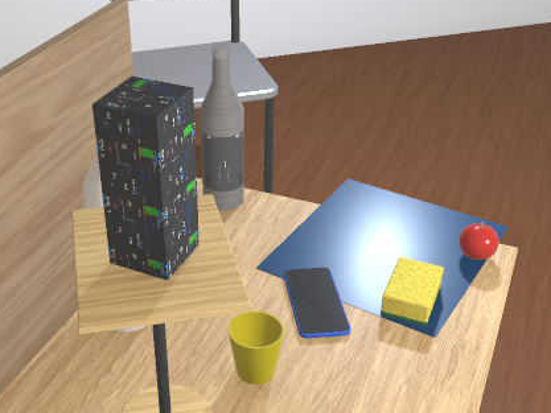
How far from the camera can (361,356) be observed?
1.139 metres

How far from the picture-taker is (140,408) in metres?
1.031

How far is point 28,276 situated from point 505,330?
1.347 metres

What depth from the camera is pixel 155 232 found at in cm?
80.7

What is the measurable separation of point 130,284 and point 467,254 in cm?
67.1

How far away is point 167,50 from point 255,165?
1.792 ft

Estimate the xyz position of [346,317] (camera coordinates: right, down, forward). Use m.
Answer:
(0.104, 0.164, 1.197)

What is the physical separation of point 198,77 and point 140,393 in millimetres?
1483

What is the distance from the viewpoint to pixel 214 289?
827mm

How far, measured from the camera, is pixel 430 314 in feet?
3.974

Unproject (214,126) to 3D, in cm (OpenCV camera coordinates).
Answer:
(-10.3, -13.7, 135.3)

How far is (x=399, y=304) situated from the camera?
1.192 meters

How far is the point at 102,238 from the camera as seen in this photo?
89.9 centimetres

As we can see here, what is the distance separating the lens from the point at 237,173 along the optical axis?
141.5cm

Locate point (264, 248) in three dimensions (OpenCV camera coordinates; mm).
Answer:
(-18, 71, 1350)

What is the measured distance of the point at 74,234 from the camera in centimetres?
90.4
